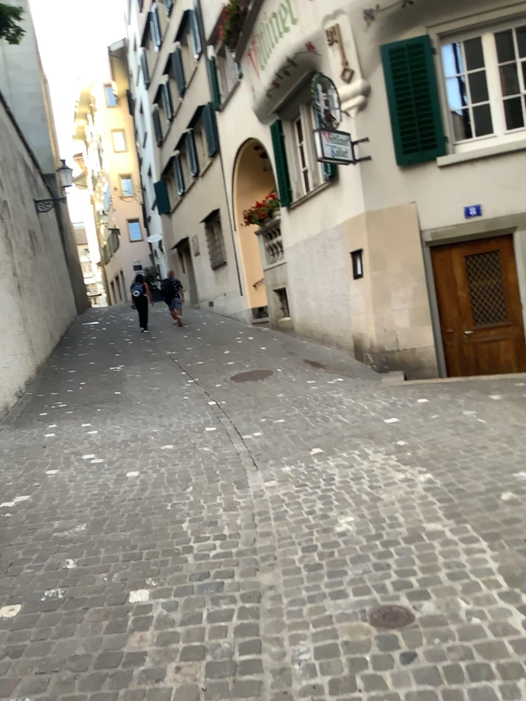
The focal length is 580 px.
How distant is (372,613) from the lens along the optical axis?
227cm

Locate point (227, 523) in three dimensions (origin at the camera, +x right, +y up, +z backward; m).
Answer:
(-0.20, -1.07, -3.45)

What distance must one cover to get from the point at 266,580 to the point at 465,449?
2.20m

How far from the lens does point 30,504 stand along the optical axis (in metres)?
4.12

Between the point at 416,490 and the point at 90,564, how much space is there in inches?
75.8

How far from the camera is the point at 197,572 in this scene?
285 centimetres

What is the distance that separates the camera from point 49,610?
102 inches

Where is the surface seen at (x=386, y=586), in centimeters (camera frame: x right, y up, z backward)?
(53, -104, -247)

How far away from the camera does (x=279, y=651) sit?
2.18 m

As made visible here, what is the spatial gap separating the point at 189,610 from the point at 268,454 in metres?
2.28

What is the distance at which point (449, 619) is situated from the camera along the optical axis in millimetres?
2170

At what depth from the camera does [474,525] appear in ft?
9.61

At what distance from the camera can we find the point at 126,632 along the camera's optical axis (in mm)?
2385

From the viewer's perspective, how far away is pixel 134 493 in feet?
13.7

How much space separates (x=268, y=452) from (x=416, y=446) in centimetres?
119

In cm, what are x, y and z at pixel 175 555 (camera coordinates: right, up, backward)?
(-45, -112, -306)
